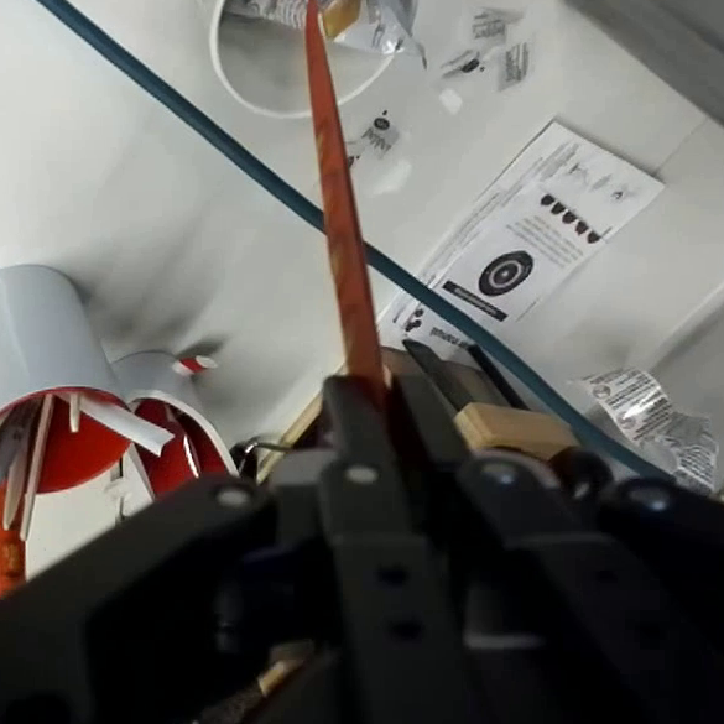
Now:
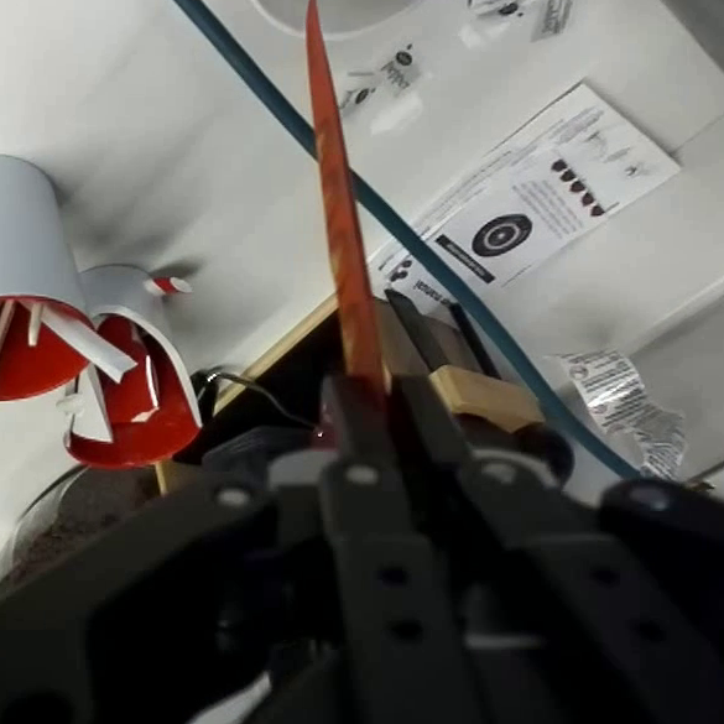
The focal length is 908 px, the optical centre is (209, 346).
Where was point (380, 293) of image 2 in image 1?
[397, 344]
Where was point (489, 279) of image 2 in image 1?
[501, 316]
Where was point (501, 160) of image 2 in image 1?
[491, 203]
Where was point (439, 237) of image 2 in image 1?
[446, 283]
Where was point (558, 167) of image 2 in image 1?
[547, 202]
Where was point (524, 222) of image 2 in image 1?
[524, 257]
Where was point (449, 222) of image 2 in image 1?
[453, 267]
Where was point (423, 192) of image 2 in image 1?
[423, 243]
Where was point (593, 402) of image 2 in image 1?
[621, 418]
